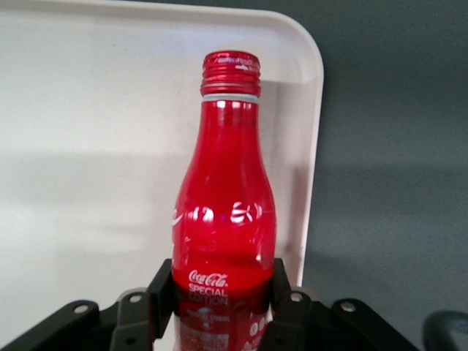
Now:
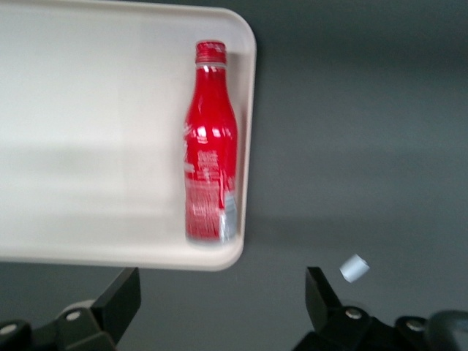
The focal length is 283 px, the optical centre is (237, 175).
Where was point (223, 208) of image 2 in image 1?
out of view
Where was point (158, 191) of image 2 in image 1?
hidden
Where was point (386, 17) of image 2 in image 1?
out of view
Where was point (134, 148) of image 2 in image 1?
[114, 237]
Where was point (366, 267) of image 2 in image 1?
out of view
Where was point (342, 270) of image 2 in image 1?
out of view
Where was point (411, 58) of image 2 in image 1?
out of view
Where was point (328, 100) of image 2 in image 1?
[440, 160]
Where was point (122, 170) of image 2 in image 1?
[92, 272]
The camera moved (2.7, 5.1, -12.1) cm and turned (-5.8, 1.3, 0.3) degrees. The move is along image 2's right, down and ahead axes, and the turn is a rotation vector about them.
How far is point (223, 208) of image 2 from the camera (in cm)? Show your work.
Same point in image 1: out of view, so can't triangulate
Depth ≈ 27.3 cm
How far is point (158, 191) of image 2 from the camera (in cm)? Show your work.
Same point in image 1: hidden, so can't triangulate
Depth ≈ 31.1 cm
